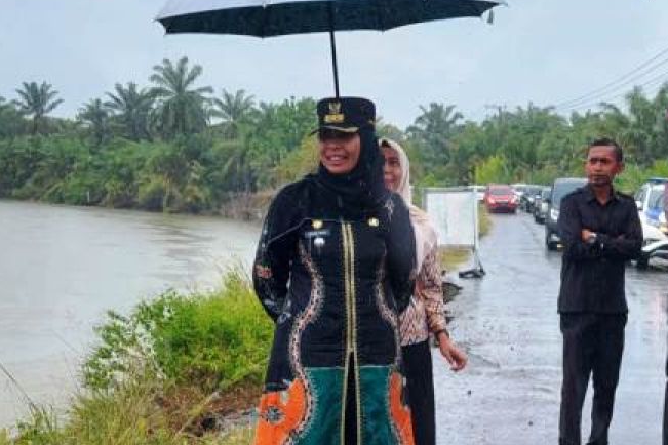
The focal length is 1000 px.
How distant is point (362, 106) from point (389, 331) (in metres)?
0.87

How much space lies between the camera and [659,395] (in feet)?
25.0

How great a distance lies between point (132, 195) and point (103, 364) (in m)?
71.3

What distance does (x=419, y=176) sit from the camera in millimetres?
56466

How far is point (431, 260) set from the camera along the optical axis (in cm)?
431

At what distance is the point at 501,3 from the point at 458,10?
0.36 m

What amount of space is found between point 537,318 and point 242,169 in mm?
60869

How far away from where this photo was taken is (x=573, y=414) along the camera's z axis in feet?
17.6

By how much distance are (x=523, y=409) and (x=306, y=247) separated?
3.86 meters

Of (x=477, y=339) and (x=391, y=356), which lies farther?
(x=477, y=339)

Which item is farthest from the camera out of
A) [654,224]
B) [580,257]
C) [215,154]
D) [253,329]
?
[215,154]

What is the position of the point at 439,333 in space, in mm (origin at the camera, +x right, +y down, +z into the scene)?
(449, 473, 4234)

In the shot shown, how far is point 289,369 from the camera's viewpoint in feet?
12.5

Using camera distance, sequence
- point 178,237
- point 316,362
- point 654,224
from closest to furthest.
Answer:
1. point 316,362
2. point 654,224
3. point 178,237

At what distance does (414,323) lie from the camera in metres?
4.21

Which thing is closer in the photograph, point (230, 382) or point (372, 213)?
point (372, 213)

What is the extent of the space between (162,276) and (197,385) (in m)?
19.4

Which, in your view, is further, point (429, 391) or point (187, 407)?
point (187, 407)

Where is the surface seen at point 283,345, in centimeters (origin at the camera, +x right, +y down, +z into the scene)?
(-19, 47, 382)

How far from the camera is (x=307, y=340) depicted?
3.78m

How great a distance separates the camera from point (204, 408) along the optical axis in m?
7.69

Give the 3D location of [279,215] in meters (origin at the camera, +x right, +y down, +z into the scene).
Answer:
(-0.21, -0.02, 3.85)

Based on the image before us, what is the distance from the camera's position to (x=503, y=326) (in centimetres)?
1141
